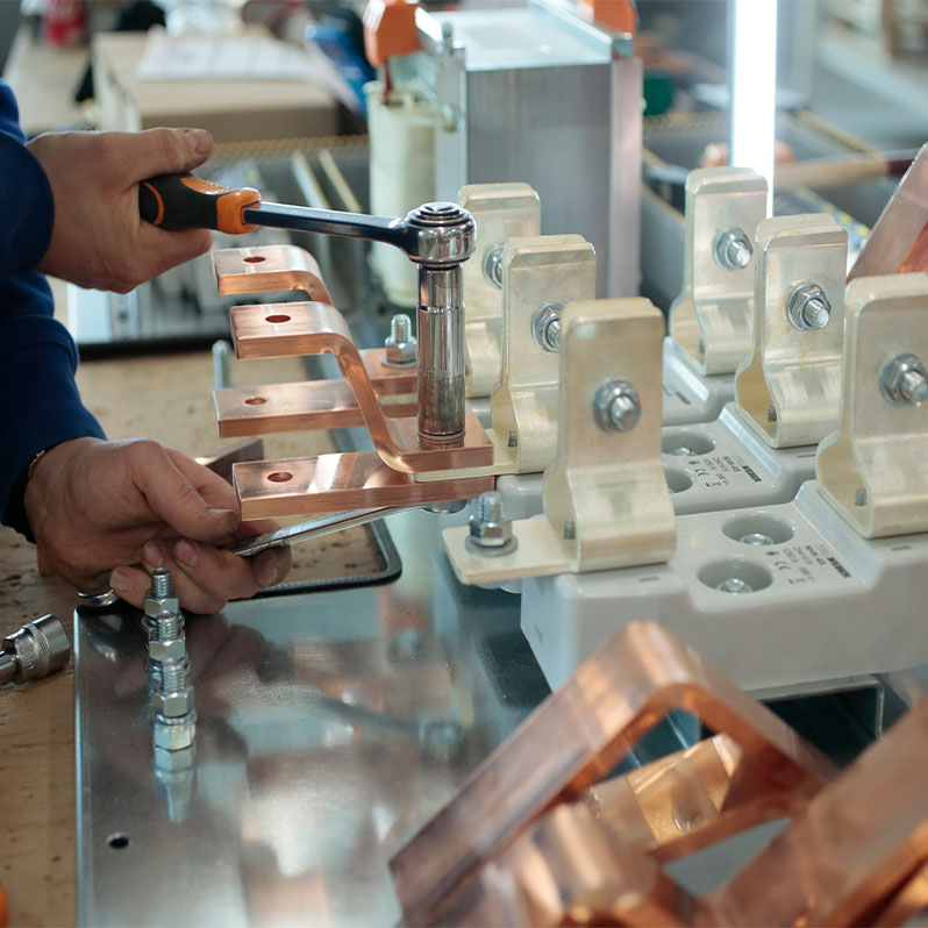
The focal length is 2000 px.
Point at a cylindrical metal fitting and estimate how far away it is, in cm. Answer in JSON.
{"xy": [440, 354], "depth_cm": 87.9}
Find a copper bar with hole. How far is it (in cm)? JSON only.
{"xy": [338, 342], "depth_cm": 91.3}
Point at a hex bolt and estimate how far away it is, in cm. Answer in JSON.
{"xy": [491, 528], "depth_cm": 82.7}
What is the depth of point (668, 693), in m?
0.692
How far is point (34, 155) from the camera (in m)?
0.983
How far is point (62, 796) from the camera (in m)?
0.838
